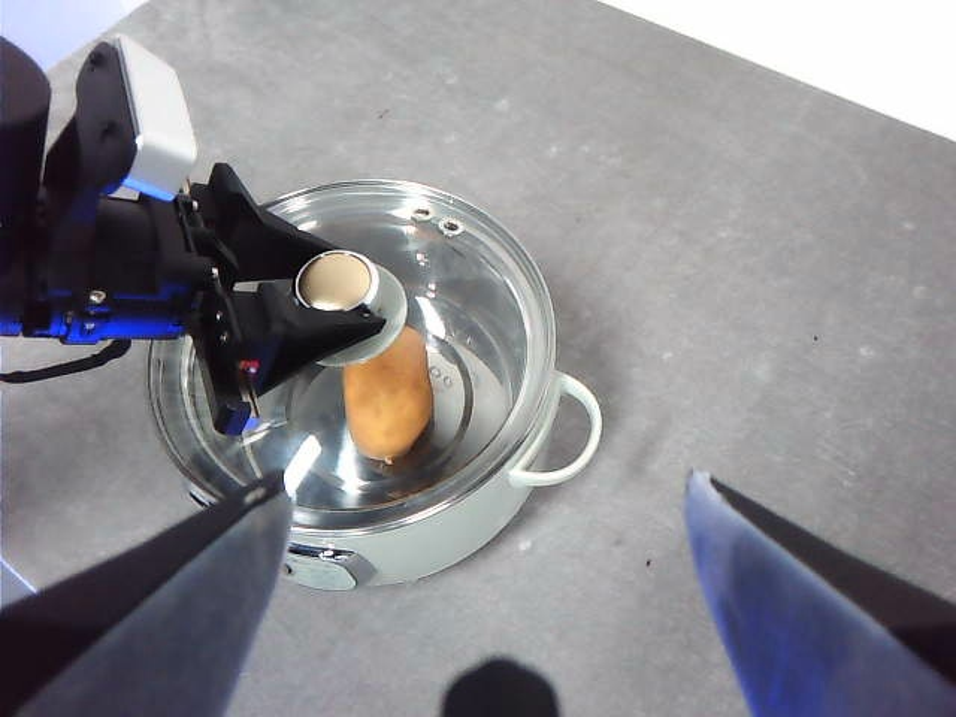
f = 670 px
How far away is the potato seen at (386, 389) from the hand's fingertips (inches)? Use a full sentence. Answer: Distance from the claw tips to the potato seen at (386, 389) is estimated at 11.3 inches.
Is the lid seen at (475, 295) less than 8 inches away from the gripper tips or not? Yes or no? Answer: No
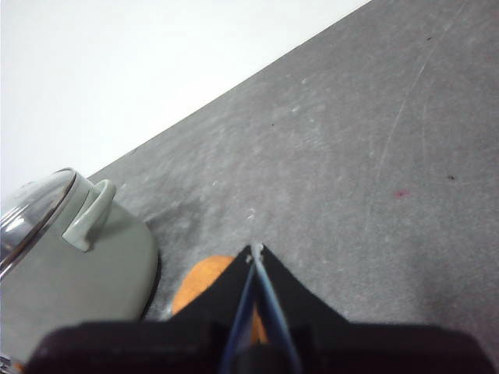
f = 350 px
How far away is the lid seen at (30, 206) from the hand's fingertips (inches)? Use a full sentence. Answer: Distance from the claw tips to the lid seen at (30, 206) is estimated at 15.6 inches.
